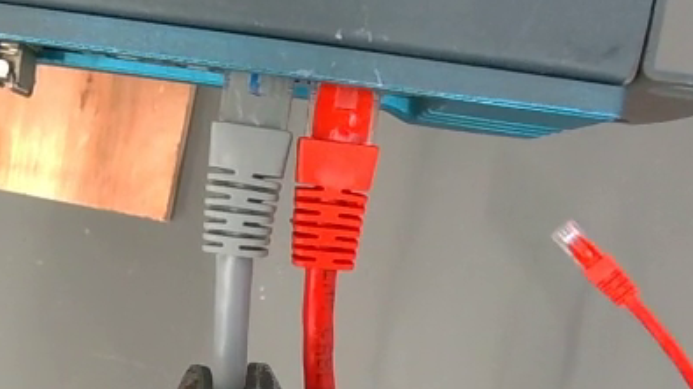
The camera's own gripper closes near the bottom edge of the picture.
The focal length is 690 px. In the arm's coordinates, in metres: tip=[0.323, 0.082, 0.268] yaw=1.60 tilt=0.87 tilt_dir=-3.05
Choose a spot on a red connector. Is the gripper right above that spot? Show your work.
Red connector: pixel (339, 158)
Going straight down, the gripper lands at: (272, 314)
Offset right in the picture ~ 0.020 m
Offset up in the picture ~ 0.042 m
Picture right, in the arm's axes = (cos(yaw), sin(yaw)) = (cos(1.60), sin(1.60)) = (-0.029, 1.000)
Picture up, in the arm's axes = (-sin(yaw), cos(yaw)) = (-1.000, -0.029)
Move = offset right * picture right + offset up * picture up = 0.020 * (-0.029, 1.000) + 0.042 * (-1.000, -0.029) = (-0.043, 0.019) m
New position = tip + move = (0.323, 0.082) + (-0.043, 0.019) = (0.280, 0.101) m
Length of the move = sqrt((-0.043)**2 + 0.019**2) = 0.047 m
Lined up (within 0.02 m)? 0.047 >= 0.02, so no
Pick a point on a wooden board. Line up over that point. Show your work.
Wooden board: pixel (97, 141)
Going straight down, the gripper lands at: (272, 314)
Offset right in the picture ~ -0.100 m
Offset up in the picture ~ 0.100 m
Picture right, in the arm's axes = (cos(yaw), sin(yaw)) = (cos(1.60), sin(1.60)) = (-0.029, 1.000)
Picture up, in the arm's axes = (-sin(yaw), cos(yaw)) = (-1.000, -0.029)
Move = offset right * picture right + offset up * picture up = -0.100 * (-0.029, 1.000) + 0.100 * (-1.000, -0.029) = (-0.097, -0.103) m
New position = tip + move = (0.323, 0.082) + (-0.097, -0.103) = (0.226, -0.021) m
Length of the move = sqrt((-0.097)**2 + (-0.103)**2) = 0.141 m
Lined up before moving (within 0.02 m)? 0.141 >= 0.02, so no
